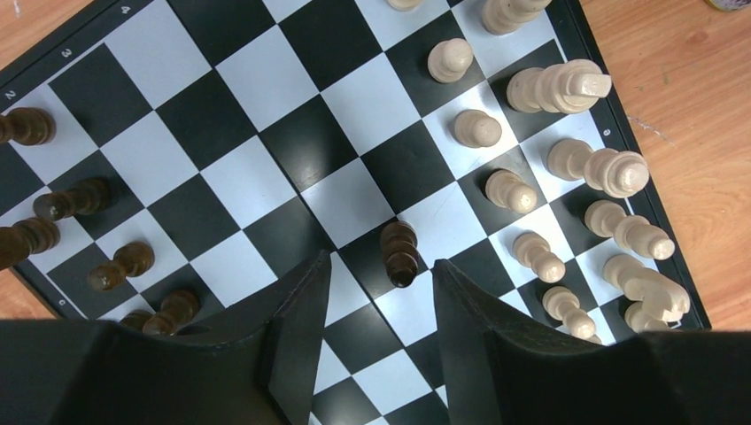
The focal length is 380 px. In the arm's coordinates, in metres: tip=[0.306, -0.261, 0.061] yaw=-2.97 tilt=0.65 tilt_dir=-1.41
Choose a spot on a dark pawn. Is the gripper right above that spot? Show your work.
Dark pawn: at (131, 263)
Going straight down, the gripper lands at: (380, 259)
Error right in the picture ≈ -0.111 m
Error up in the picture ≈ -0.008 m
Picture right, in the arm's axes = (cos(yaw), sin(yaw)) = (cos(-2.97), sin(-2.97)) = (-0.985, -0.171)
Picture up, in the arm's axes = (-sin(yaw), cos(yaw)) = (0.171, -0.985)
Move = error right × picture right + error up × picture up = -0.111 × (-0.985, -0.171) + (-0.008) × (0.171, -0.985) = (0.108, 0.027) m
Goal = tip + move = (0.306, -0.261) + (0.108, 0.027) = (0.414, -0.234) m
Distance to move = √(0.108² + 0.027²) = 0.111 m
Lined up (within 0.02 m)? 0.111 ≥ 0.02, so no
